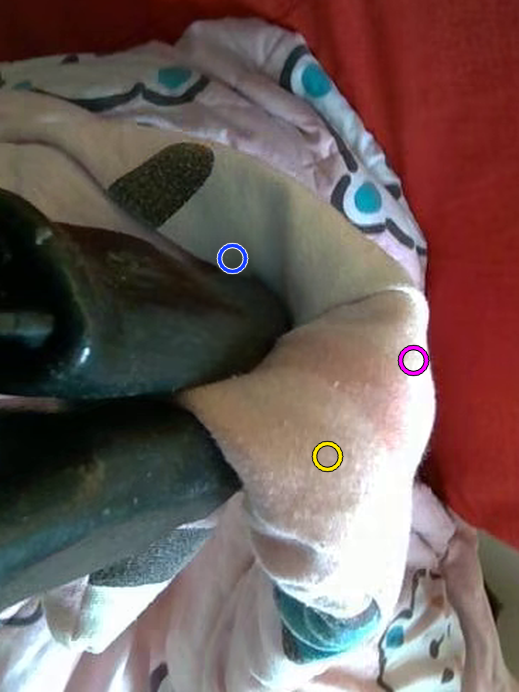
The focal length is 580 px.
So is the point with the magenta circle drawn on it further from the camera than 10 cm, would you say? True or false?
False.

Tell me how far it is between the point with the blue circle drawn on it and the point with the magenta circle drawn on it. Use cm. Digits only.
4

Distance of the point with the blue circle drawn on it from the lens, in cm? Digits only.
10

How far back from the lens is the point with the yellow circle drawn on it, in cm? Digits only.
6

